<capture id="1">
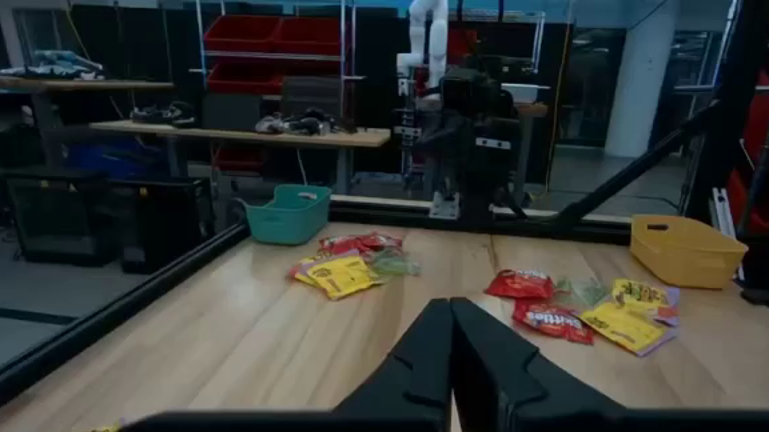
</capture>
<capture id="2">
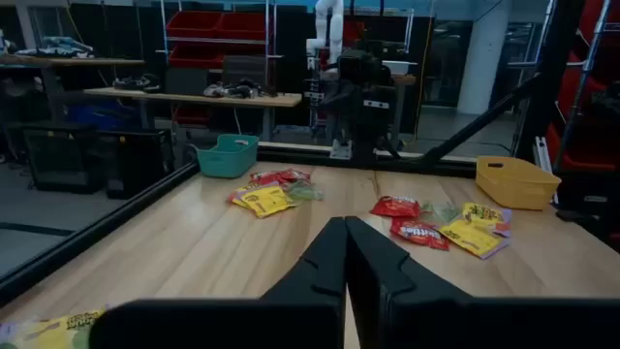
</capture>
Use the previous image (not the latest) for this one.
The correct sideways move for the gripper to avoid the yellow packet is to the left.
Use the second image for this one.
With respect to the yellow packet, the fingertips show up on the left side of the frame.
